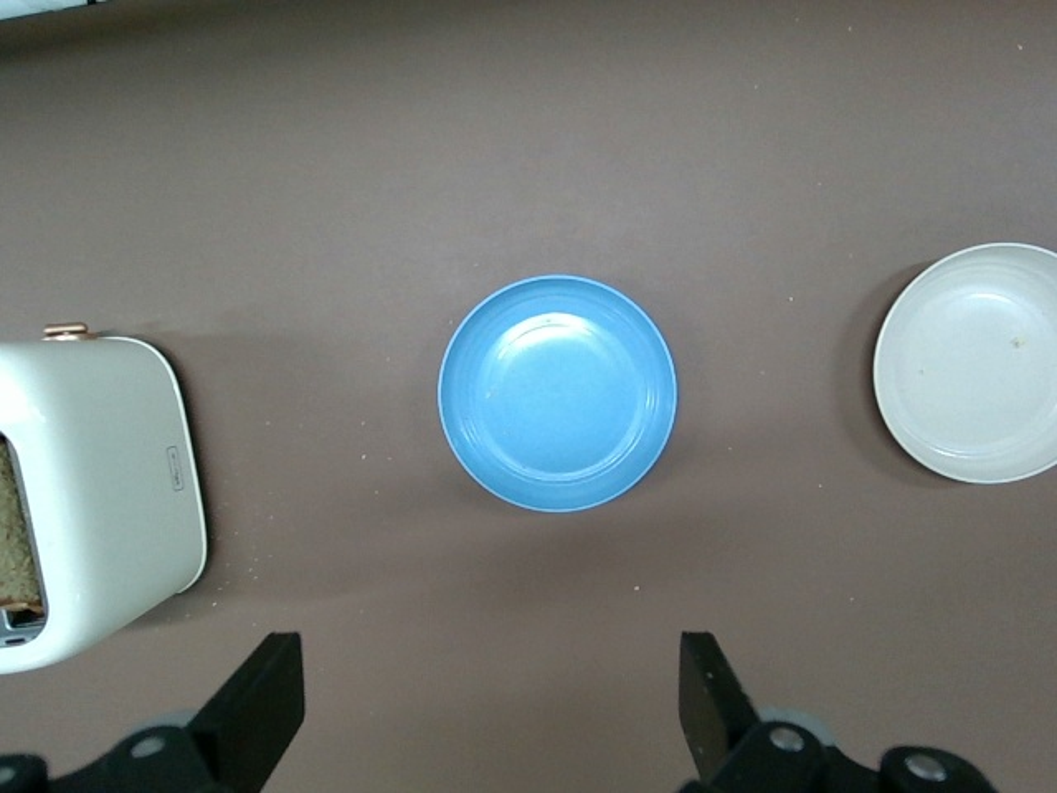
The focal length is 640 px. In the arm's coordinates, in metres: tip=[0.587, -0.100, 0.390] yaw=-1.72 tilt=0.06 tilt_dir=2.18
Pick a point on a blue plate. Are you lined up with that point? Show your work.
Blue plate: pixel (555, 389)
Going straight down, the gripper lands at: (541, 417)
Gap right in the picture ≈ 0.012 m
Gap up in the picture ≈ 0.024 m
Picture right, in the arm's axes = (cos(yaw), sin(yaw)) = (cos(-1.72), sin(-1.72)) = (-0.149, -0.989)
Picture up, in the arm's axes = (-sin(yaw), cos(yaw)) = (0.989, -0.149)
Move = gap right × picture right + gap up × picture up = 0.012 × (-0.149, -0.989) + 0.024 × (0.989, -0.149) = (0.022, -0.015) m
Target = tip + move = (0.587, -0.100) + (0.022, -0.015) = (0.609, -0.115) m
Length of the move = √(0.022² + (-0.015)²) = 0.027 m
Lined up (within 0.02 m)? 0.027 ≥ 0.02, so no
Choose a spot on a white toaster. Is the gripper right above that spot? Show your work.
White toaster: pixel (93, 422)
Going straight down, the gripper lands at: (541, 417)
Gap right in the picture ≈ -0.312 m
Gap up in the picture ≈ 0.018 m
Picture right, in the arm's axes = (cos(yaw), sin(yaw)) = (cos(-1.72), sin(-1.72)) = (-0.149, -0.989)
Picture up, in the arm's axes = (-sin(yaw), cos(yaw)) = (0.989, -0.149)
Move = gap right × picture right + gap up × picture up = -0.312 × (-0.149, -0.989) + 0.018 × (0.989, -0.149) = (0.064, 0.306) m
Target = tip + move = (0.587, -0.100) + (0.064, 0.306) = (0.651, 0.206) m
Length of the move = √(0.064² + 0.306²) = 0.313 m
Lined up (within 0.02 m)? 0.313 ≥ 0.02, so no
